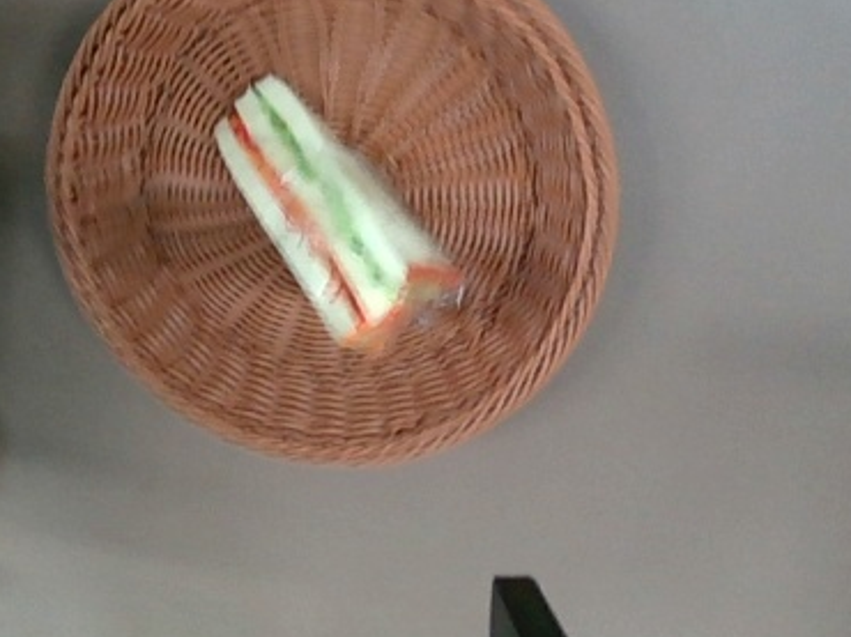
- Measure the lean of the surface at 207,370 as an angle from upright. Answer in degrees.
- 34 deg.
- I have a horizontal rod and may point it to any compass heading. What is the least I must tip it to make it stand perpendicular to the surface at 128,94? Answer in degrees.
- 32 deg.
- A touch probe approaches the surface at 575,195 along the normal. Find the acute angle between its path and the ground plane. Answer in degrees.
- 27 deg.
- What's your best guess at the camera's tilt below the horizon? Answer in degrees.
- 66 deg.
